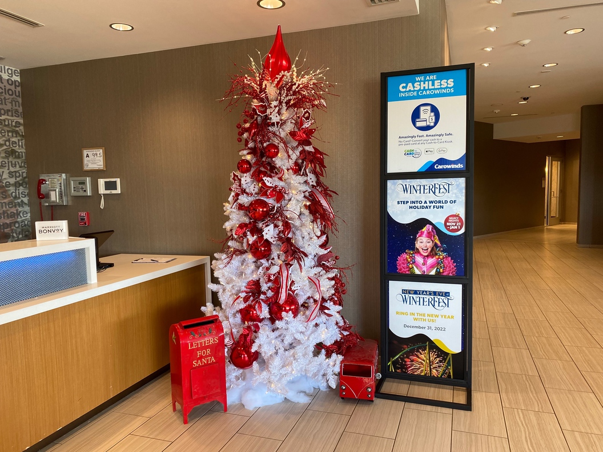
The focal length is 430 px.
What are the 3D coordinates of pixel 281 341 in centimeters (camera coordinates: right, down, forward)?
(-13, 78, 293)

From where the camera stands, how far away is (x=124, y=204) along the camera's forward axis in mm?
4270

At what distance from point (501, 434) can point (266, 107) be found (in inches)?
95.8

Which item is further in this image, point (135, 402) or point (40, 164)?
point (40, 164)

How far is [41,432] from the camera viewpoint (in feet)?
7.90

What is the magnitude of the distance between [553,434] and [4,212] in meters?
5.02

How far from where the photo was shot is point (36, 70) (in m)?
4.41

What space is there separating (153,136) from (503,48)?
182 inches

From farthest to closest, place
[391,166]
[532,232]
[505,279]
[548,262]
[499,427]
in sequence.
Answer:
[532,232]
[548,262]
[505,279]
[391,166]
[499,427]

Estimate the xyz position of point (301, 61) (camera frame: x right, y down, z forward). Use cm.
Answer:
(0, -137, 362)

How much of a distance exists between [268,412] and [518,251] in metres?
8.29

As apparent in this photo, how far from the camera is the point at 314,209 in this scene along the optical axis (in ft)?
9.54

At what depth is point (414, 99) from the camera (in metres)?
2.95

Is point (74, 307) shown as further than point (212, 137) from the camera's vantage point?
No

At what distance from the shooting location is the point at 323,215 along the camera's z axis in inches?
116

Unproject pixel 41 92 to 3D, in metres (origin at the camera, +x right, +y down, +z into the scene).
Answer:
(-2.65, -1.36, 4.42)

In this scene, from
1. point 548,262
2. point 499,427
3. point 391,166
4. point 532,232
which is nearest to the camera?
point 499,427

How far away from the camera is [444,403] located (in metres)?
2.81

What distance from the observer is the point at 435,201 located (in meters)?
2.94

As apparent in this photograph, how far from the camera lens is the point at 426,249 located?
9.81ft

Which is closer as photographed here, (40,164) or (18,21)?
(18,21)

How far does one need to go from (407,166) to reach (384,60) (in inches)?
37.8

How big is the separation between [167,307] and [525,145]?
43.4 ft
